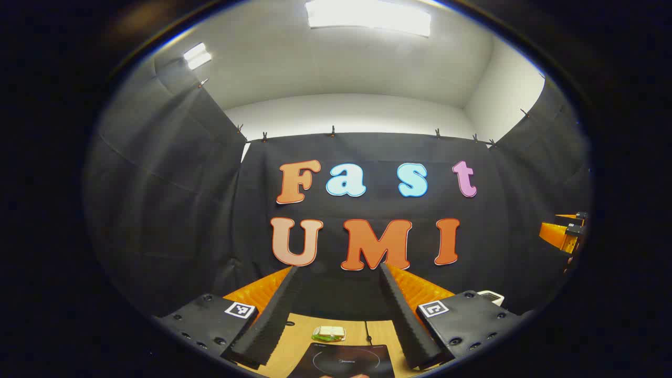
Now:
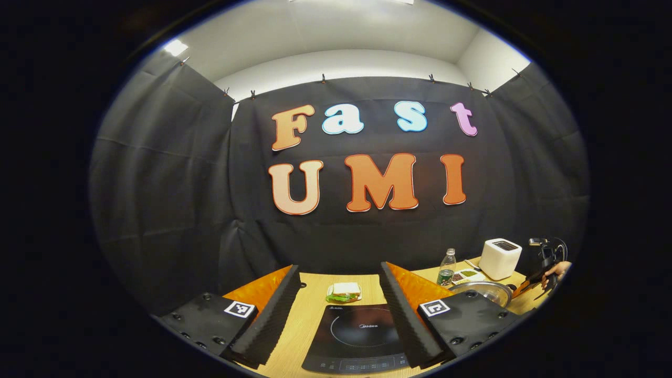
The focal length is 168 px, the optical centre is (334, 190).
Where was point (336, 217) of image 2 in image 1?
[330, 268]
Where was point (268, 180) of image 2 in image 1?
[269, 229]
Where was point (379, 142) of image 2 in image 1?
[379, 207]
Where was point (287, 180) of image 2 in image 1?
[287, 234]
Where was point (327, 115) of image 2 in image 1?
[332, 174]
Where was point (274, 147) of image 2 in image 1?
[278, 199]
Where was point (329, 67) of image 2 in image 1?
[340, 114]
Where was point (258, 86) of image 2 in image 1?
[271, 126]
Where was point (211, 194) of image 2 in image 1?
[213, 232]
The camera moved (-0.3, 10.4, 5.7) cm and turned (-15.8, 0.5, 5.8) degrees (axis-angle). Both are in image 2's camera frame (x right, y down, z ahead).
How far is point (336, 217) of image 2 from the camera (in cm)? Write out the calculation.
Match in image 1: (330, 268)
Lens distortion: too large to triangulate
Depth by eye ≈ 80.3 cm
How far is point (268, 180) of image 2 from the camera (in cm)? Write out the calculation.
Match in image 1: (269, 229)
Lens distortion: too large to triangulate
Depth by eye ≈ 89.4 cm
